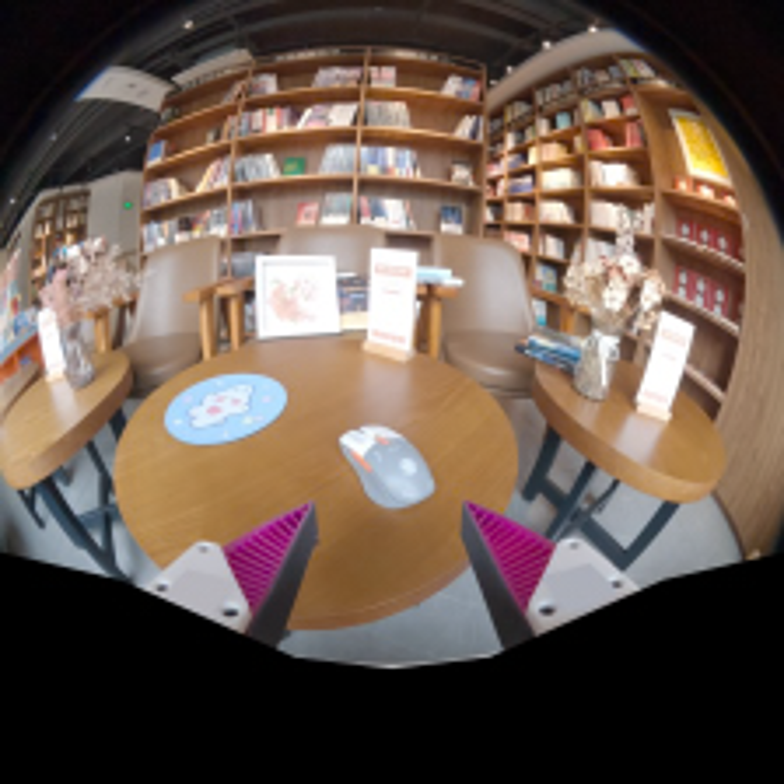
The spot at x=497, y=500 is 0 mm above the table.
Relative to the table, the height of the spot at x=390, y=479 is 28 mm.
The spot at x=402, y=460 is 38 mm above the table.
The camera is 238 mm above the table.
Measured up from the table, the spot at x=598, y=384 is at 37 mm.
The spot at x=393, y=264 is 183 mm above the table.
